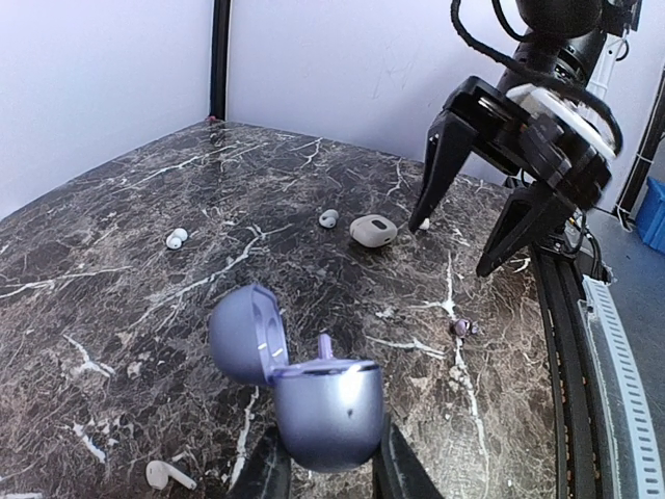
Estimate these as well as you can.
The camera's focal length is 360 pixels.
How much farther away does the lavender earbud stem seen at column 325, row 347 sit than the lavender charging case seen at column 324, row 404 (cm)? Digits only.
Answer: 3.9
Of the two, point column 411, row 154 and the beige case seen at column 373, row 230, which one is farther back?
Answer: point column 411, row 154
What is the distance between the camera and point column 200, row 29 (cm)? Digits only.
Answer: 69.3
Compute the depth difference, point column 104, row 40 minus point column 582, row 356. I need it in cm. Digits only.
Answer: 17.8
